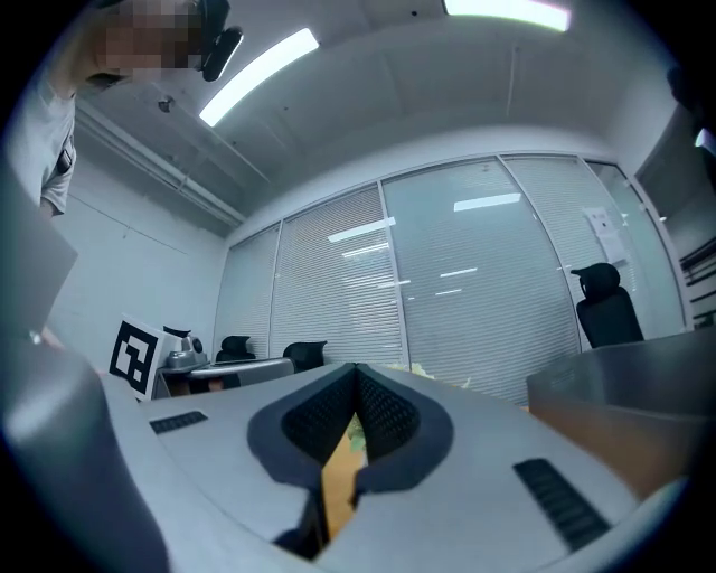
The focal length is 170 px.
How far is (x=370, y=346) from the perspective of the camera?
97.1cm

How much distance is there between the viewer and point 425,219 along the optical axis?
110.0 centimetres

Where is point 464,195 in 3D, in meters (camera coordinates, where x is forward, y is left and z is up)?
(1.044, -0.771, 0.645)

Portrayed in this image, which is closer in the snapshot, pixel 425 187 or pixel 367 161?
pixel 425 187

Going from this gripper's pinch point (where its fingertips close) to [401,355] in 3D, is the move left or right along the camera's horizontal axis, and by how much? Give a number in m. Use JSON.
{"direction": "right", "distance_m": 0.238}

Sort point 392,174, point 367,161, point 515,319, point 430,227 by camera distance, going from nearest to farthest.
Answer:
point 515,319, point 430,227, point 392,174, point 367,161

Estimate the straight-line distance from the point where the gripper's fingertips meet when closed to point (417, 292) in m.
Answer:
0.936

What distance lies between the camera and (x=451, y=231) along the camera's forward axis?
3.308 feet

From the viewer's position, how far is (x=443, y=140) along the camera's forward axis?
1.264m

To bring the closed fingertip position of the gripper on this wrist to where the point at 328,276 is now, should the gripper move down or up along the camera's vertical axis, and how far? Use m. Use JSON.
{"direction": "up", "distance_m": 0.097}

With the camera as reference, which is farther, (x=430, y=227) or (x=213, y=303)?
(x=213, y=303)

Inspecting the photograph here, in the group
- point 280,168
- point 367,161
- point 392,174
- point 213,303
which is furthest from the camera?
point 280,168

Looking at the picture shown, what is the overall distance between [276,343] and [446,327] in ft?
4.030

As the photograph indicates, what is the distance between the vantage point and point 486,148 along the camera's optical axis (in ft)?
3.533

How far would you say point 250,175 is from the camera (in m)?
2.071

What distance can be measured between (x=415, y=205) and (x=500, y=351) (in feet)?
3.630

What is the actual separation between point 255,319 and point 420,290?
142.0 centimetres

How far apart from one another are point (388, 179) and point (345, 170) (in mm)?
555

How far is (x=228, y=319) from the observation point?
1574mm

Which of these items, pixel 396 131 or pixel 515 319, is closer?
pixel 515 319

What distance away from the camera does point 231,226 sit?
2219 millimetres

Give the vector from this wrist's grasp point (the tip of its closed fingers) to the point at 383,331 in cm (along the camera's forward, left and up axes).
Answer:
(86.6, -14.4, -23.8)

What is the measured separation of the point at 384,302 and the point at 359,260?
35.9 cm

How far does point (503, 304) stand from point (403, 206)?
37.56 inches

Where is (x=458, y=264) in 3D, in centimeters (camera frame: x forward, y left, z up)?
(93.3, -59.3, 11.0)

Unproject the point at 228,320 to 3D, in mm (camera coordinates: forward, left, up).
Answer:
(1568, 1452, -419)

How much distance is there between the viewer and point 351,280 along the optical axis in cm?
115.9
